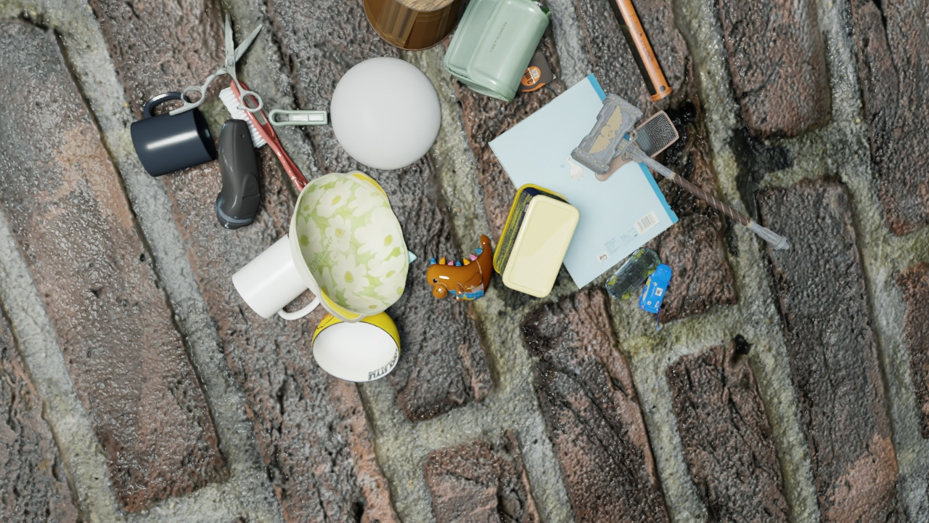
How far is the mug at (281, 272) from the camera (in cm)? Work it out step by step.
Edges: (269, 246), (303, 317)
Actual span across the view: about 10.4 cm
Apparent span = sqrt((303 - 269)^2 + (317 - 246)^2) = 79 px
Focal length: about 670 px
Depth = focal length * actual span / apparent span = 670 * 10.4 / 79 = 88.2 cm
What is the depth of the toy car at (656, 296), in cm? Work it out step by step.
Edges: (670, 267), (654, 329)
Actual span across the view: about 9.4 cm
Apparent span = sqrt((670 - 654)^2 + (329 - 267)^2) = 64 px
Depth = focal length * actual span / apparent span = 670 * 9.4 / 64 = 98.4 cm
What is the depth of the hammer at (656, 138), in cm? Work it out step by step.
Edges: (570, 152), (787, 240)
Actual span across the view: about 32.2 cm
Apparent span = sqrt((787 - 570)^2 + (240 - 152)^2) = 234 px
Depth = focal length * actual span / apparent span = 670 * 32.2 / 234 = 92.2 cm
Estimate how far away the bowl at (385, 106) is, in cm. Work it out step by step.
Edges: (385, 57), (385, 169)
Actual span across the view: about 14.9 cm
Apparent span = 169 - 57 = 112 px
Depth = focal length * actual span / apparent span = 670 * 14.9 / 112 = 89.1 cm
